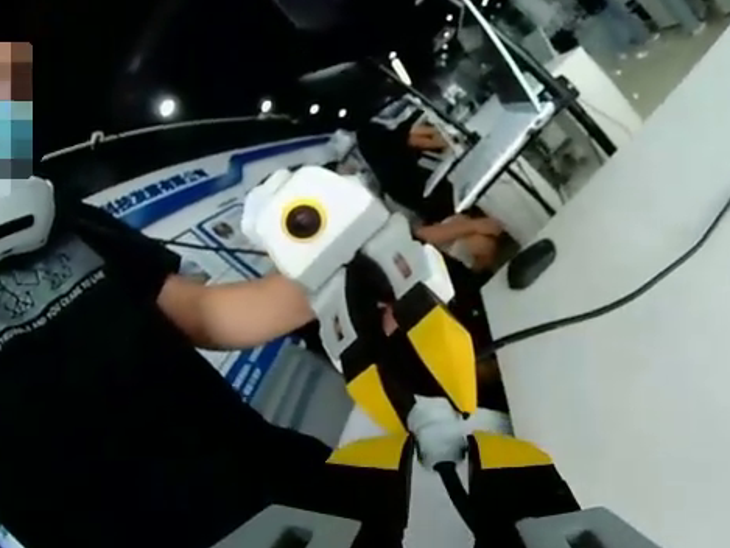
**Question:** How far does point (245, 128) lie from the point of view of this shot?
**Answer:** about 332.0 centimeters

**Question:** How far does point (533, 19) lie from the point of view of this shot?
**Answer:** about 341.6 centimeters

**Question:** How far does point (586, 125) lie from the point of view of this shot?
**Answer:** about 54.5 centimeters

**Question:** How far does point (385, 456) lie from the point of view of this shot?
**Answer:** about 8.8 centimeters

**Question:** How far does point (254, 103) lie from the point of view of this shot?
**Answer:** about 337.4 centimeters

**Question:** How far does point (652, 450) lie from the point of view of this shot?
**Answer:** about 15.1 centimeters

